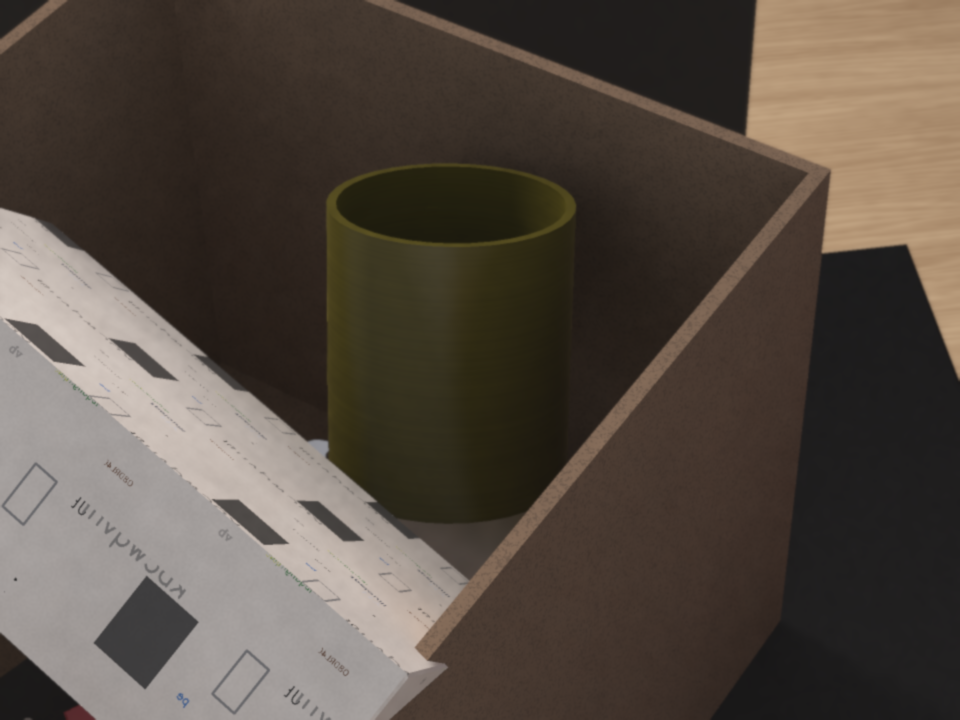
(1) Farther one, the mug at pixel <449, 338> or the surface at <572, 426>?
Solution: the surface at <572, 426>
(2) Find out if the surface at <761, 442> is farther than 40 centimeters from the camera
Reply YES or NO.
Solution: YES
(3) How far away from the viewer does the surface at <78, 712> sit?
Solution: roughly 78.3 centimeters
(4) Compute the depth of the surface at <278, 196> in camera coordinates.
Solution: roughly 90.6 centimeters
(5) The surface at <48, 347> and the surface at <539, 59>: which is further from the camera?
Solution: the surface at <539, 59>
